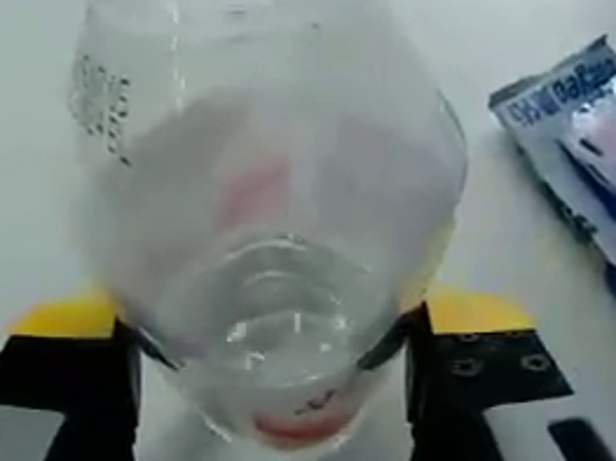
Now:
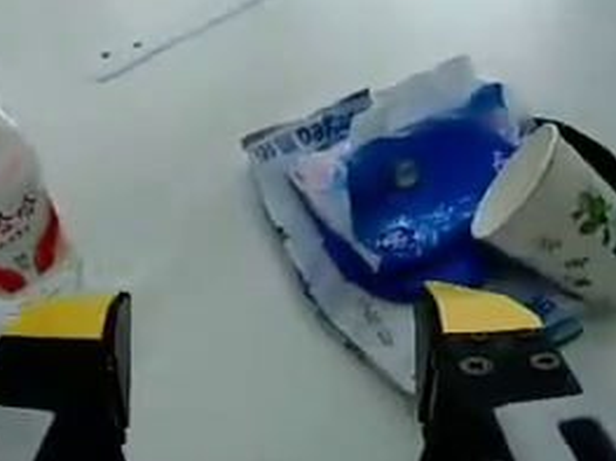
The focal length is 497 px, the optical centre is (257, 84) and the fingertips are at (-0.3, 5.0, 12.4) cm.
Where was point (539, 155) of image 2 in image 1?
out of view
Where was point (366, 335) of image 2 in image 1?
out of view
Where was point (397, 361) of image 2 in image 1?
out of view
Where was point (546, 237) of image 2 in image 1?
out of view
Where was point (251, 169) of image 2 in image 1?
[510, 135]
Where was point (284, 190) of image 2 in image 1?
[559, 161]
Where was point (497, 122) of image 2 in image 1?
out of view
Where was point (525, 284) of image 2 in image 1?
out of view
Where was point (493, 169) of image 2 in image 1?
out of view
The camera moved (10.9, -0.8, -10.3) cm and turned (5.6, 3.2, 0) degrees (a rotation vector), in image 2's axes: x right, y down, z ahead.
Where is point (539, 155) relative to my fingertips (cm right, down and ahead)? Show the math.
Same point in image 1: out of view, so can't triangulate
Estimated depth ≈ 21.3 cm
Right of the camera ≈ 13.7 cm
Down from the camera ≈ 3.5 cm
Offset = (right, down, depth) - fingertips = (13.7, 3.5, 21.3) - (-0.3, 5.0, 12.4) = (14.0, -1.5, 8.9) cm
Would the fingertips close on that exact spot? no
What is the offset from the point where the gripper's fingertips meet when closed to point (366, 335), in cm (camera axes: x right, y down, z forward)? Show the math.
Same point in image 1: out of view, so can't triangulate
Estimated depth ≈ 21.5 cm
Right of the camera ≈ 5.3 cm
Down from the camera ≈ 12.2 cm
Offset = (right, down, depth) - fingertips = (5.3, 12.2, 21.5) - (-0.3, 5.0, 12.4) = (5.6, 7.2, 9.1) cm
Would the fingertips close on that exact spot? no
